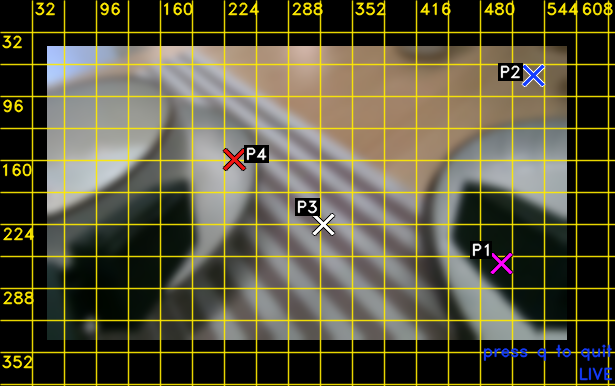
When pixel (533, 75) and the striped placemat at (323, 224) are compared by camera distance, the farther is pixel (533, 75).
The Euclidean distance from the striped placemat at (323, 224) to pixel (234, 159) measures 8 cm.
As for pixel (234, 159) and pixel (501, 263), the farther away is pixel (234, 159).
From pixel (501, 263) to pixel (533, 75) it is 28 cm.
